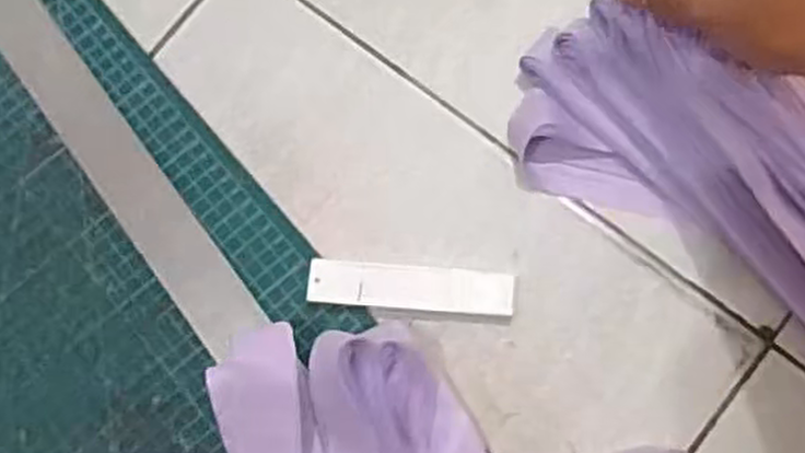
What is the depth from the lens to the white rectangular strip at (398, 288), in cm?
47.7
